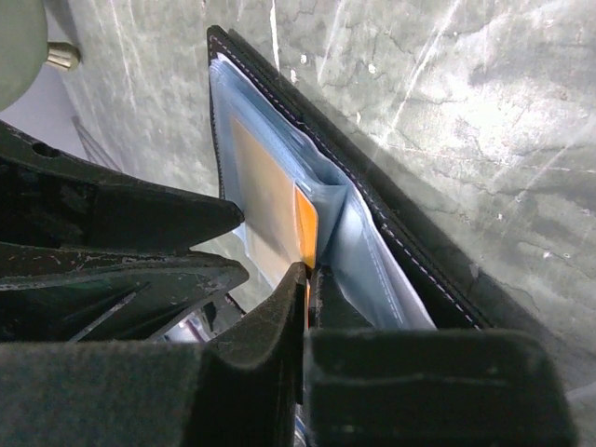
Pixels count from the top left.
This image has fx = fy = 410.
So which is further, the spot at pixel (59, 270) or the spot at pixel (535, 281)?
the spot at pixel (59, 270)
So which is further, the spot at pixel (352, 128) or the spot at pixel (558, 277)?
the spot at pixel (352, 128)
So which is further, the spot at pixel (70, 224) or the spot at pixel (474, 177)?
the spot at pixel (70, 224)
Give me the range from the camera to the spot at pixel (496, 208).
8.9 cm
